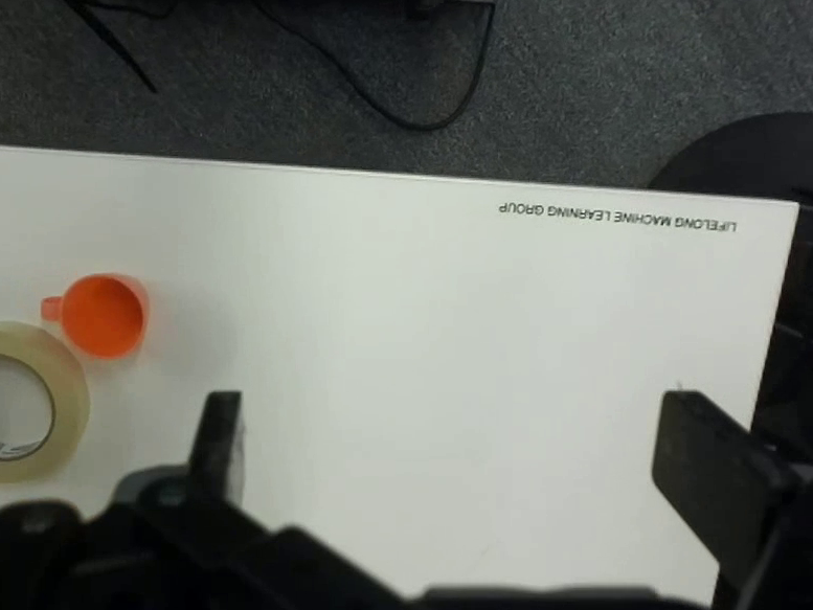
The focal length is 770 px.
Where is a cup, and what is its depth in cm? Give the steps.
Position in the image: (104, 317)
Edge pixels: (41, 317), (147, 317)
Span in the image = 147 − 41 = 106 px
Real span ≈ 7.7 cm
Depth = focal length × real span ÷ span in the image = 770 × 7.7 ÷ 106 = 55.9 cm
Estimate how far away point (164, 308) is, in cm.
54.7
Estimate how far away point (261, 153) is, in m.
1.271
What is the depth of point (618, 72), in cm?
121.4
